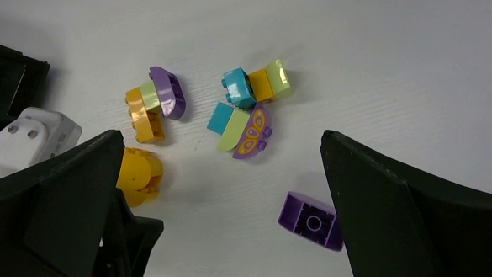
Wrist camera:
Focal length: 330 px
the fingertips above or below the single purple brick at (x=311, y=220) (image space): above
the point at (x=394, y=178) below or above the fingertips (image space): below
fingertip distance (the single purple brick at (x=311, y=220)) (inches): 8.0
